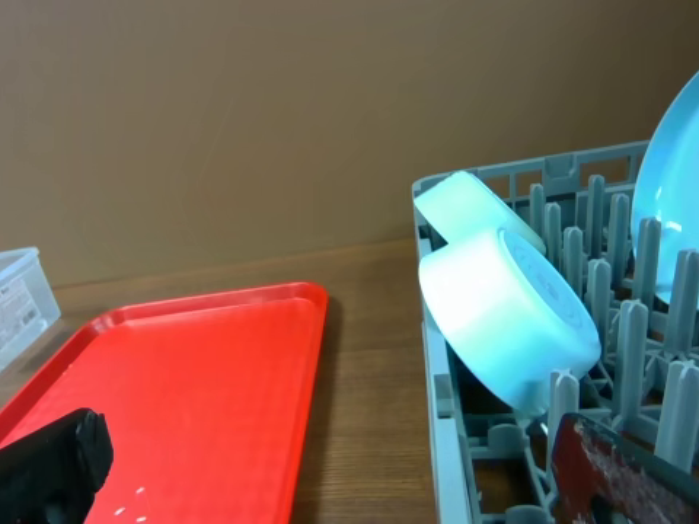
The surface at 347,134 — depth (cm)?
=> about 57cm
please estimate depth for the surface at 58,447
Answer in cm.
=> about 8cm
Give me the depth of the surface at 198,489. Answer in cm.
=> about 32cm
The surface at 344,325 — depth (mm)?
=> about 465mm
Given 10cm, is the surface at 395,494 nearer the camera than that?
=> no
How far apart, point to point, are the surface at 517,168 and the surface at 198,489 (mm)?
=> about 415mm
